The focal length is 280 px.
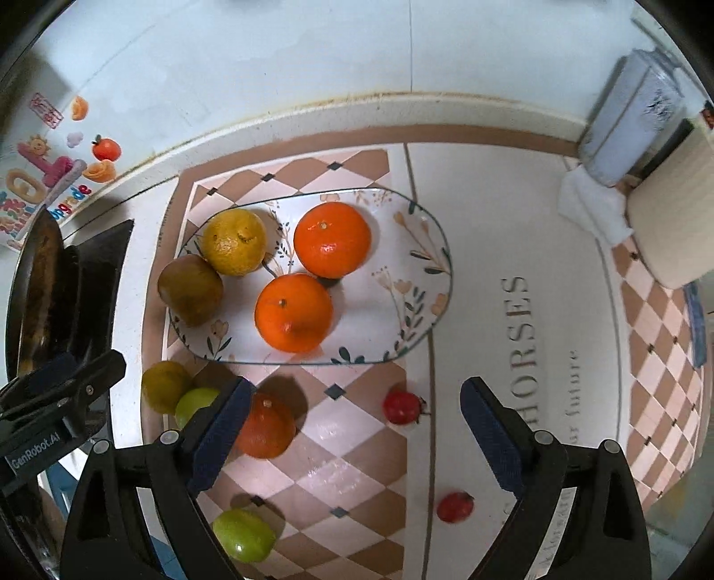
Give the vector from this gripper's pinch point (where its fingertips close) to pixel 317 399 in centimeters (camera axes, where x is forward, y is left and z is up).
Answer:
(10.5, 3.4, -4.9)

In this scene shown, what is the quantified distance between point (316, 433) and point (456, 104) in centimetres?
39.4

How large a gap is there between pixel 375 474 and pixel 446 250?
0.674 feet

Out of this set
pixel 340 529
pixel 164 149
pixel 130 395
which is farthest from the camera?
pixel 164 149

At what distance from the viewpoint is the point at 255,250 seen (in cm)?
22.3

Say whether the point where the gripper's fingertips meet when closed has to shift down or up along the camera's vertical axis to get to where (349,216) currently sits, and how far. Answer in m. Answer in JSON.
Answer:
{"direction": "up", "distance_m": 0.105}

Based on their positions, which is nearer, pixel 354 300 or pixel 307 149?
pixel 354 300

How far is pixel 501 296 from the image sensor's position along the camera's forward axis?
23.3 cm

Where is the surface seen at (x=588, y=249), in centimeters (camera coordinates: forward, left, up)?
(22.9, -26.9, 6.2)

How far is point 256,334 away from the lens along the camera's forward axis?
246 millimetres

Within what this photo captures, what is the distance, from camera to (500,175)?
264 mm

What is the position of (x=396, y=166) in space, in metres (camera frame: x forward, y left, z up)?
(0.282, -0.047, 0.154)

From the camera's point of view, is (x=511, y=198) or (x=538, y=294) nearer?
(x=538, y=294)

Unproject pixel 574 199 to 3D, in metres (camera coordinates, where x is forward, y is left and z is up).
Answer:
(0.235, -0.263, 0.124)

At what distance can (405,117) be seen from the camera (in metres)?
0.284

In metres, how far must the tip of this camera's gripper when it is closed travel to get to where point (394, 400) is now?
0.090

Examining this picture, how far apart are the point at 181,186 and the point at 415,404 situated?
417mm

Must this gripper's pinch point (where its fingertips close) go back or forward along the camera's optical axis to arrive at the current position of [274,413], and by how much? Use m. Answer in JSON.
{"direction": "forward", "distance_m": 0.066}

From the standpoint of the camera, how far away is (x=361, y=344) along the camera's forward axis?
0.224 meters

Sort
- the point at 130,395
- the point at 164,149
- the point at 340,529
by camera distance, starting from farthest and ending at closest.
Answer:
1. the point at 164,149
2. the point at 130,395
3. the point at 340,529

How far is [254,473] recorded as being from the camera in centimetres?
22.3

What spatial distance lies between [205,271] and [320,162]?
7.27 inches

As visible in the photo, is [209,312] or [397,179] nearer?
[209,312]

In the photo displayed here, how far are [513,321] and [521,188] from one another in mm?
158

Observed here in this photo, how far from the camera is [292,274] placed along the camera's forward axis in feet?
0.693

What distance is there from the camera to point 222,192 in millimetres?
309

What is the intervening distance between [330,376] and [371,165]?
23.0 centimetres
